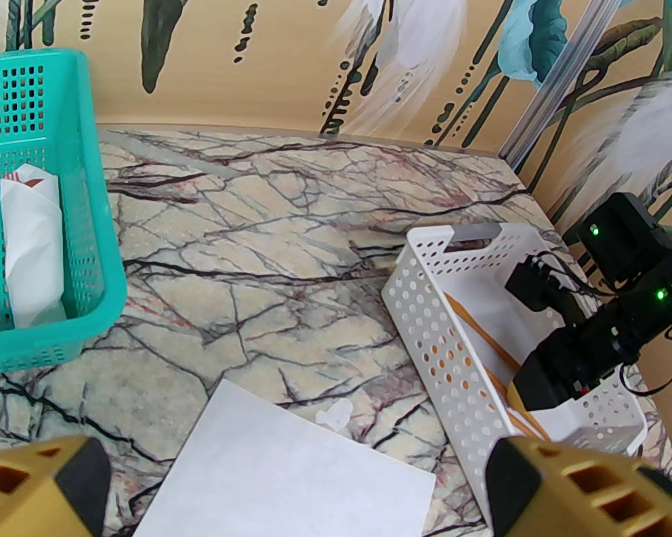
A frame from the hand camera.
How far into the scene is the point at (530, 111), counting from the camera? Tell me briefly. 76.0 cm or so.
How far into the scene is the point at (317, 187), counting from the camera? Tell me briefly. 53.5 cm or so.
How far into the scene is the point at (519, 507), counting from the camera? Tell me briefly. 8.0 cm or so.
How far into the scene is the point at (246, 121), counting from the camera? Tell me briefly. 58.0 cm or so.
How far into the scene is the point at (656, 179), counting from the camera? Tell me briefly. 57.9 cm or so.
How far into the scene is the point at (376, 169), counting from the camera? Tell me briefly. 60.7 cm or so.
